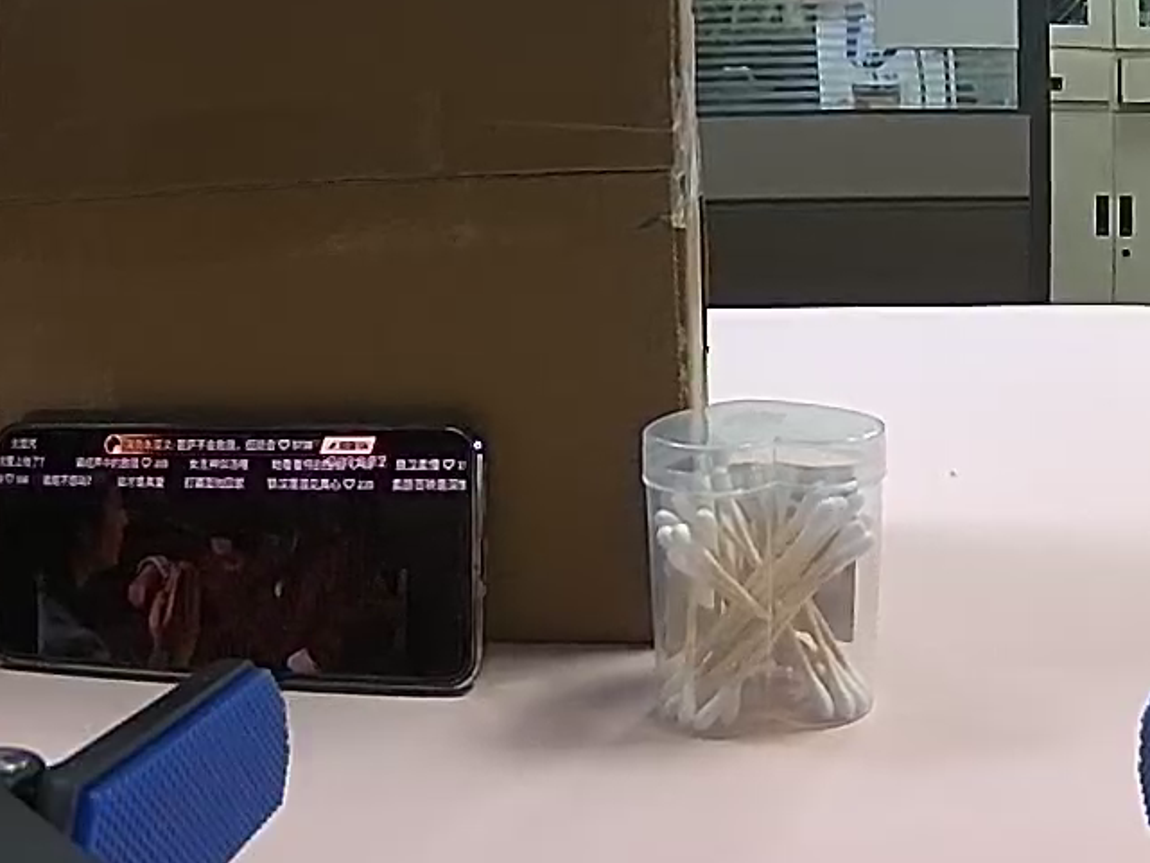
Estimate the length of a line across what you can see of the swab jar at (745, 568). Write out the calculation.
Real span ≈ 6.4 cm
Edges: (646, 568), (878, 568)
Span in pixels = 878 - 646 = 232 px
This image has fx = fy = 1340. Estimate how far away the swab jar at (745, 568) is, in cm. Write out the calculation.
Depth = focal length · real span / span in pixels = 1340 · 6.4 / 232 = 37.0 cm
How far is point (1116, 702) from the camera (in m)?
0.36
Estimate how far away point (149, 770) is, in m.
0.10
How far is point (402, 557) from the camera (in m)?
0.39
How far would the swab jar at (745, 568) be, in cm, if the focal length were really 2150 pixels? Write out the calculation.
Depth = focal length · real span / span in pixels = 2150 · 6.4 / 232 = 59.3 cm
